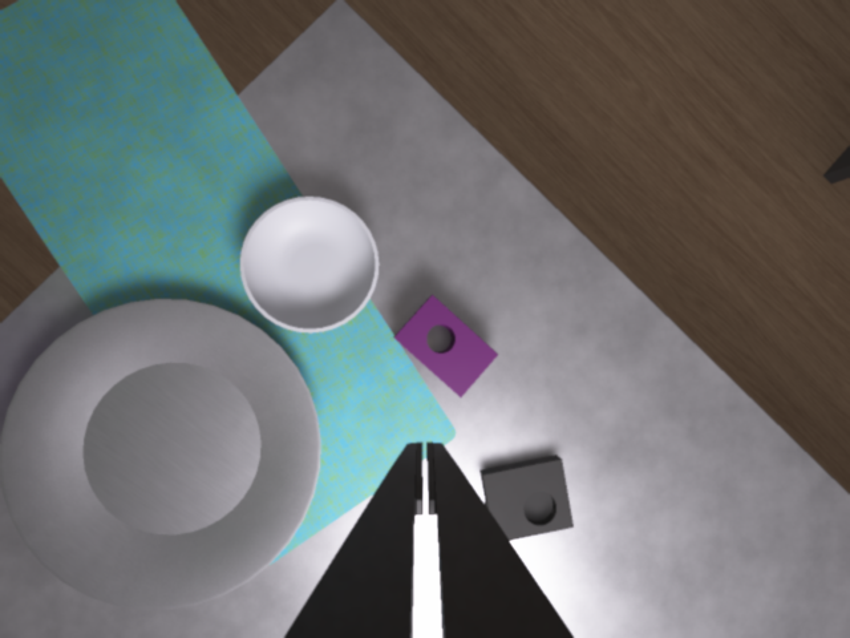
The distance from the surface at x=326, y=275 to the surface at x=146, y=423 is 200 mm.
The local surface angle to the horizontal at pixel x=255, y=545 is 15°.
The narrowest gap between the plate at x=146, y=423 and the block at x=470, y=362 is 85 mm.
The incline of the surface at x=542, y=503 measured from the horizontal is 0°.
